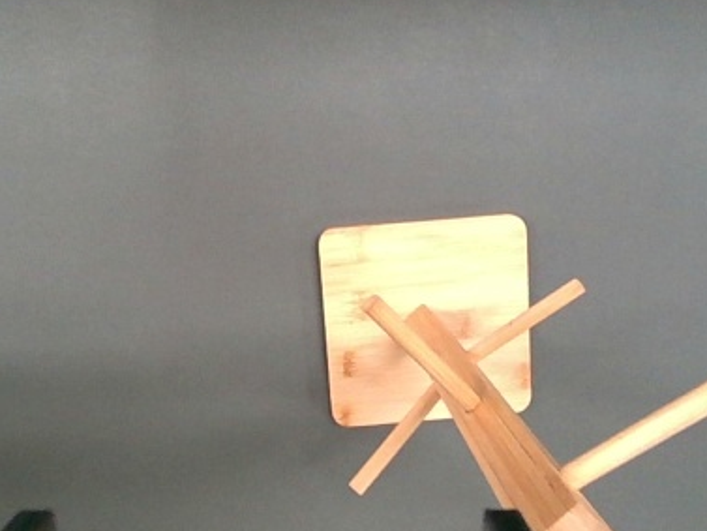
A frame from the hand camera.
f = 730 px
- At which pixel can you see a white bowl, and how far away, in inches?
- This image doesn't seem to have a white bowl in it.
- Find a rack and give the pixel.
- (479, 391)
